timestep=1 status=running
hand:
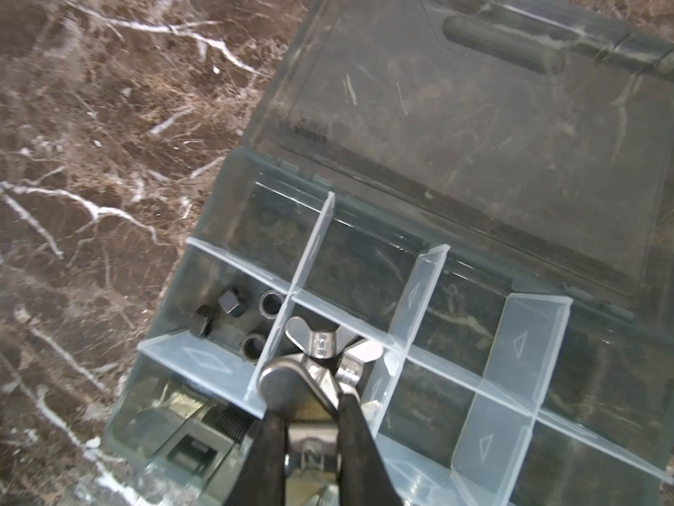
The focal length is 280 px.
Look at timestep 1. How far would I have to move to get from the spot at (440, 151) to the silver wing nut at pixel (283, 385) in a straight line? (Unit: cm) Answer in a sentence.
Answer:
The Euclidean distance from the spot at (440, 151) to the silver wing nut at pixel (283, 385) measures 21.0 cm.
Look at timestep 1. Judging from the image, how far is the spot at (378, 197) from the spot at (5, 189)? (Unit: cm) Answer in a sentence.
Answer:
The distance of the spot at (378, 197) from the spot at (5, 189) is about 33.0 cm.
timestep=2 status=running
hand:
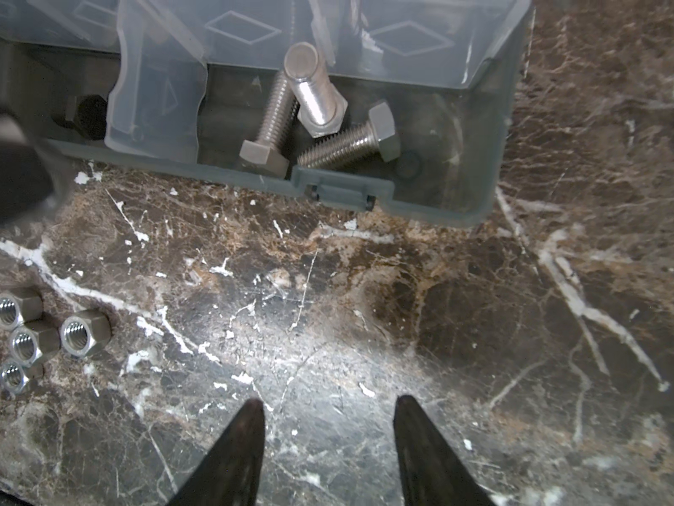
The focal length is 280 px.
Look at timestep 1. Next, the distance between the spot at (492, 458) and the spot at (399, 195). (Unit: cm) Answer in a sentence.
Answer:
The direct distance between the spot at (492, 458) and the spot at (399, 195) works out to 16.9 cm.
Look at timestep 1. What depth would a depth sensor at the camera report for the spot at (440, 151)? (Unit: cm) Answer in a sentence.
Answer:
Relative to the camera, the spot at (440, 151) sits at a depth of 23.4 cm.
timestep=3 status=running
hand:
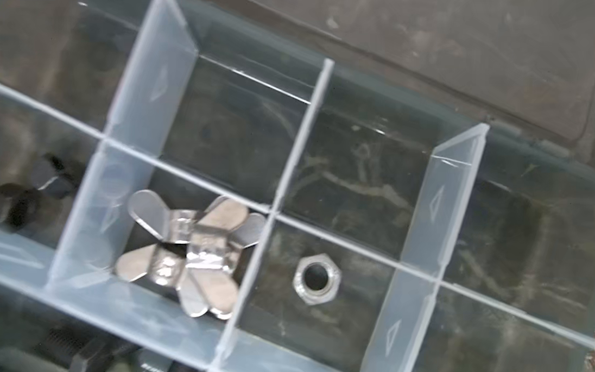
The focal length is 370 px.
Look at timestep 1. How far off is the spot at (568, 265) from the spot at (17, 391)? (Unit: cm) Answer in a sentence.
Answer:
As the crow flies, the spot at (17, 391) to the spot at (568, 265) is 44.8 cm.
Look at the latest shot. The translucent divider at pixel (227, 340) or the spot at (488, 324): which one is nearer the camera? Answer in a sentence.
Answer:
Between the translucent divider at pixel (227, 340) and the spot at (488, 324), the one that comes first in depth is the translucent divider at pixel (227, 340).
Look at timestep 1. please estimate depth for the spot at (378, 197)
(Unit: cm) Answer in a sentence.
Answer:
Measured from the camera, the spot at (378, 197) is 23.0 cm away.
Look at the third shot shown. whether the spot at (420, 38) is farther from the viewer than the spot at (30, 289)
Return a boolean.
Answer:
True
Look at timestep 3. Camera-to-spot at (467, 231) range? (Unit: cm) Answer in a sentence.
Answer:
The spot at (467, 231) has a depth from the camera of 20.5 cm.
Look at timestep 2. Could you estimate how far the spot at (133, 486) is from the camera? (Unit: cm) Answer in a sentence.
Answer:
The depth of the spot at (133, 486) is 18.4 cm.
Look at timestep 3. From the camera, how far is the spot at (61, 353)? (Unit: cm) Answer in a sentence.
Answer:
The depth of the spot at (61, 353) is 17.9 cm.
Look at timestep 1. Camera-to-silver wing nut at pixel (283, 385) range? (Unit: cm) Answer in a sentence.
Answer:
The silver wing nut at pixel (283, 385) sits 8.8 cm from the camera.
